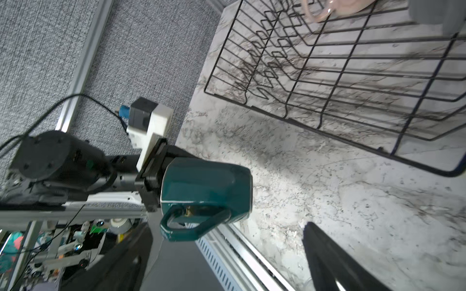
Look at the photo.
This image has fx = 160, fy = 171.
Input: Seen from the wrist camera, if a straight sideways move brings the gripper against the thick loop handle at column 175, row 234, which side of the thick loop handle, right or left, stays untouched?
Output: Left
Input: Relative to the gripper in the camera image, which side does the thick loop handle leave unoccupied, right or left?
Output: Right
